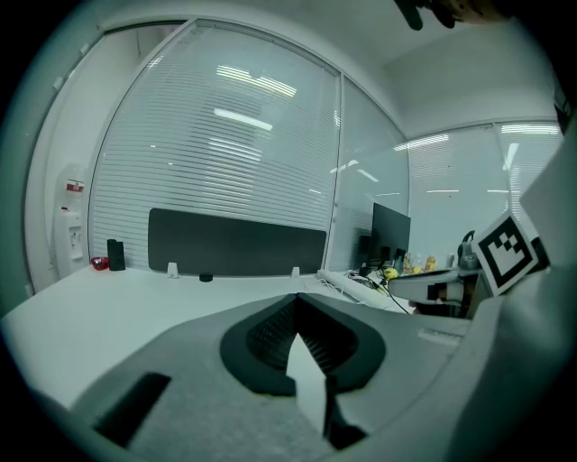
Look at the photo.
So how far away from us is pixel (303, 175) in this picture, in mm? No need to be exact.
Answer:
669 millimetres.
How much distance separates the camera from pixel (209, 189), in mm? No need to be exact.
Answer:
484 millimetres.
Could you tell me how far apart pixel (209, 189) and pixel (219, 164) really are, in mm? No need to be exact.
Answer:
109 millimetres.
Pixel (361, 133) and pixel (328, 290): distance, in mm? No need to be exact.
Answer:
1126 millimetres.
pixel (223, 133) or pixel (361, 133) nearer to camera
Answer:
Pixel (223, 133).
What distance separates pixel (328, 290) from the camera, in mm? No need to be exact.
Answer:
554 millimetres.
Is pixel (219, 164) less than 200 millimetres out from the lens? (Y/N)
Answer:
N.
